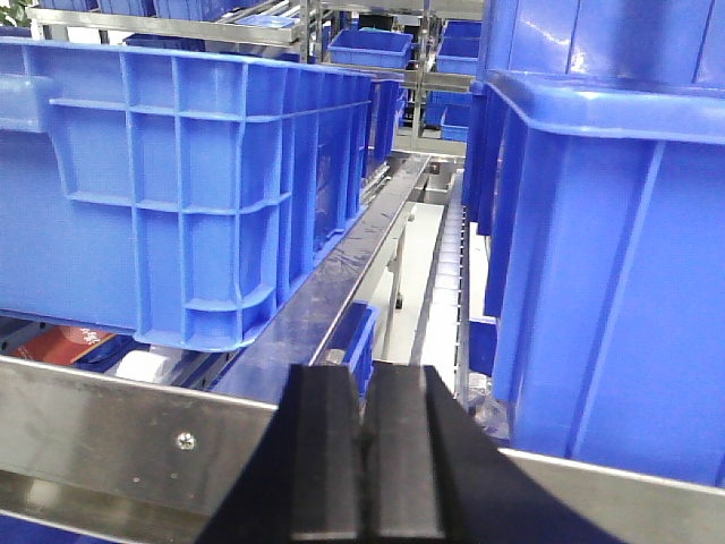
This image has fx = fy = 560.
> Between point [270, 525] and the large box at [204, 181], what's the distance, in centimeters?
Taking depth into account, point [270, 525] and the large box at [204, 181] are 24.7 cm apart.
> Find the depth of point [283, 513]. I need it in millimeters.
In this image, the depth of point [283, 513] is roughly 71 mm.
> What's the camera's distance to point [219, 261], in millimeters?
In this image, the depth of point [219, 261] is roughly 310 mm.
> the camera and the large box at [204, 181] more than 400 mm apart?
no
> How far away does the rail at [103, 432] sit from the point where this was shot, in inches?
In this image, the depth of the rail at [103, 432] is roughly 10.3 in.
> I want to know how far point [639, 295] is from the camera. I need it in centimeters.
Measured from the camera, point [639, 295] is 23.6 cm away.
